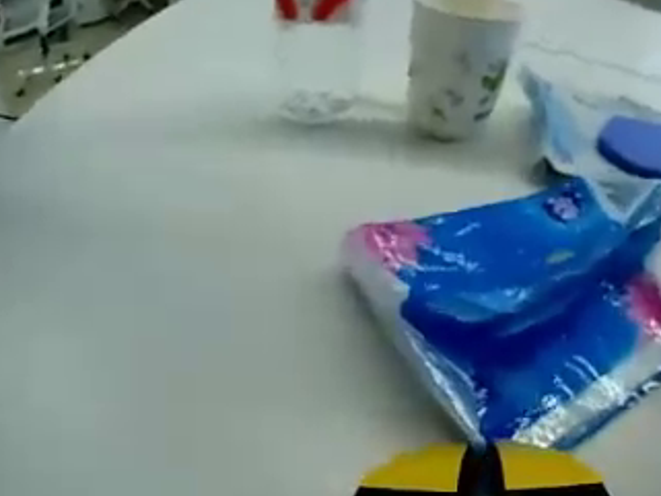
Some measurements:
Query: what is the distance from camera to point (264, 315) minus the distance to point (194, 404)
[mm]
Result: Taking point (194, 404) as the reference, point (264, 315) is farther away by 24 mm.
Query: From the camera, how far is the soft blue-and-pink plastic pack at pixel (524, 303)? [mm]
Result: The camera sees the soft blue-and-pink plastic pack at pixel (524, 303) at a depth of 139 mm.
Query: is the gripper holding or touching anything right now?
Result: it doesn't look like it's holding anything, though its tip is right by the edge of the blue pack and i can't tell if they touch.
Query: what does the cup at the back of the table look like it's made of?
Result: paper, with a printed pattern
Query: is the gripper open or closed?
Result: it looks closed, with the two yellow and black parts nearly meeting in the middle.
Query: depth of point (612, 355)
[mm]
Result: In camera coordinates, point (612, 355) has a depth of 135 mm.
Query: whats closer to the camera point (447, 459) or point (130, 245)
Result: The nearer to the camera, of point (447, 459) and point (130, 245), is point (447, 459).
